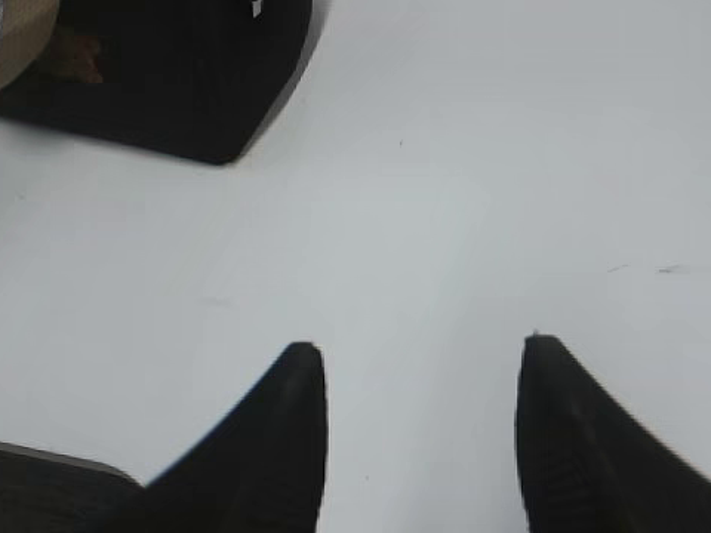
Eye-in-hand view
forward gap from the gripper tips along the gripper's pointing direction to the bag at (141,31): 261 mm
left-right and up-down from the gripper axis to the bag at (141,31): Left by 129 mm, up by 22 mm
